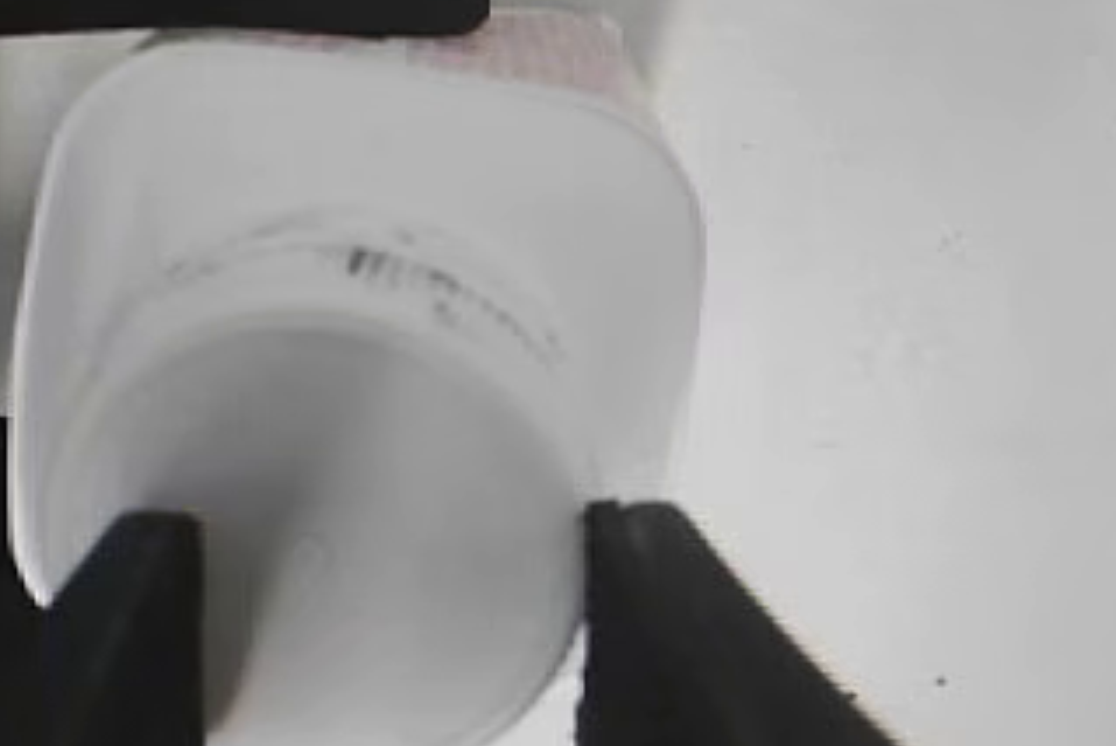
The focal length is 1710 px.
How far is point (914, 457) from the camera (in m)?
0.247
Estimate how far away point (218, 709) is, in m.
0.122
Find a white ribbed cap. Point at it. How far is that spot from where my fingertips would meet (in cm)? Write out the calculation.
Where the fingertips would meet: pixel (397, 632), depth ≈ 12.1 cm
White ribbed cap: pixel (379, 618), depth ≈ 11.9 cm
Ahead = object depth − fingertip depth = 11.9 − 12.1 = -0.2 cm
Right of the fingertips ≈ -0.1 cm
Down from the fingertips ≈ -0.1 cm
Straight-line distance = √(ahead² + right² + down²) = √((-0.2)² + (-0.1)² + (-0.1)²) = 0.2 cm
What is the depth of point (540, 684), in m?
0.121
